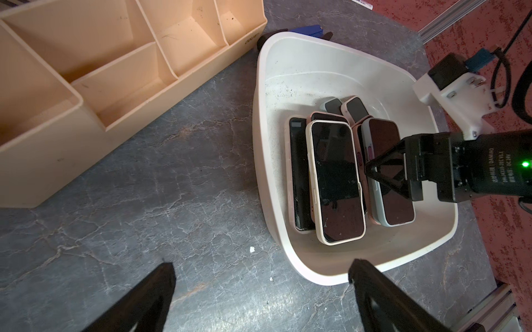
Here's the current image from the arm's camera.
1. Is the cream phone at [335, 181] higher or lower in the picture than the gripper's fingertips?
In the picture, the cream phone at [335, 181] appears higher than the gripper's fingertips.
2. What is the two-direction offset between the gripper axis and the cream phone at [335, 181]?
The gripper should go 94 mm right and 41 mm down.
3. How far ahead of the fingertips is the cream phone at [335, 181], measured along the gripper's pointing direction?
Looks like 148 mm.
